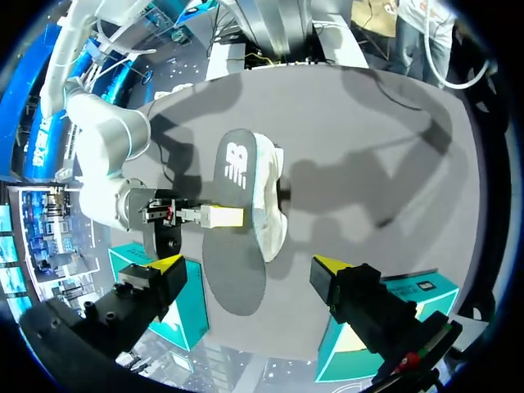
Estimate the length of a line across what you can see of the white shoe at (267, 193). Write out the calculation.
Physical span ~ 27.3 cm
Edge pixels: (265, 136), (271, 260)
Span in the image = sqrt((271 - 265)**2 + (260 - 136)**2) = 124 px
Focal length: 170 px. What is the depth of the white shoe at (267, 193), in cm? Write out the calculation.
Distance from the camera = focal length * physical span / span in the image = 170 * 27.3 / 124 = 37.4 cm
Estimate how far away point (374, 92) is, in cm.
34.0
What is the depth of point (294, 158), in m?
0.412
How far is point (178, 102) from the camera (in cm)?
51.8
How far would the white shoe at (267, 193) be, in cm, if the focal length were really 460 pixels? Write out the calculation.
Distance from the camera = focal length * physical span / span in the image = 460 * 27.3 / 124 = 101.3 cm
